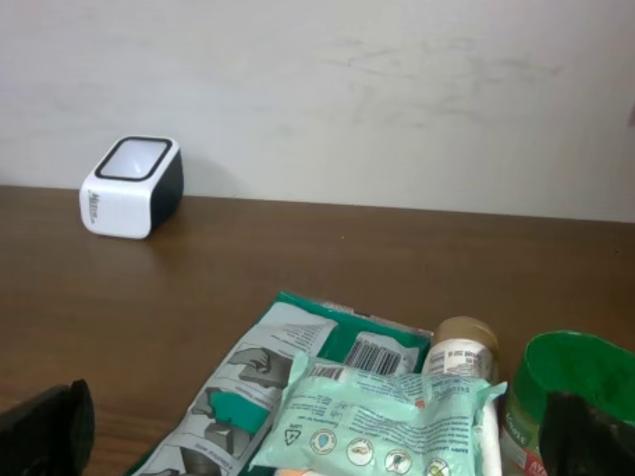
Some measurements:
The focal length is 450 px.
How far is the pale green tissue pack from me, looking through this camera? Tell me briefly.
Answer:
Roughly 229 mm.
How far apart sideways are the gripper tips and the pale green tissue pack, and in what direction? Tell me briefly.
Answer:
Probably 37 mm right.
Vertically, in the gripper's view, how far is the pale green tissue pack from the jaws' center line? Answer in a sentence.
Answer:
The pale green tissue pack is 108 mm down.
